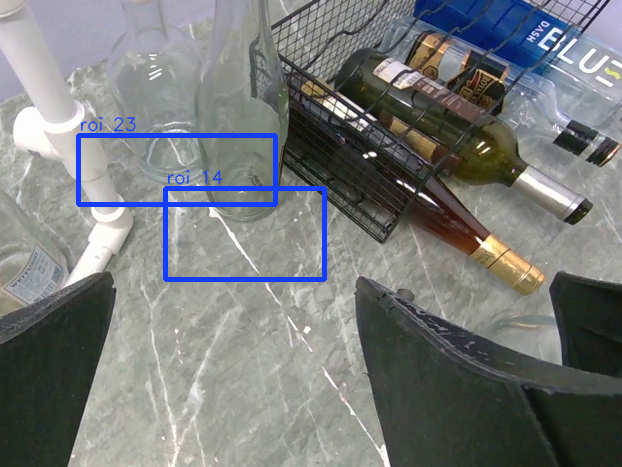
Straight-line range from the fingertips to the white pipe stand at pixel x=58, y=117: 21.7 cm.
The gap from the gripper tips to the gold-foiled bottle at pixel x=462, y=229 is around 33.1 cm.
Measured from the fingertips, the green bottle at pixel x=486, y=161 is 38.6 cm away.
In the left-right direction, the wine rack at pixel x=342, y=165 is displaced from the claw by 10.0 cm to the right.
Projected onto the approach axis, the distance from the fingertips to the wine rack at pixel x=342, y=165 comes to 25.7 cm.
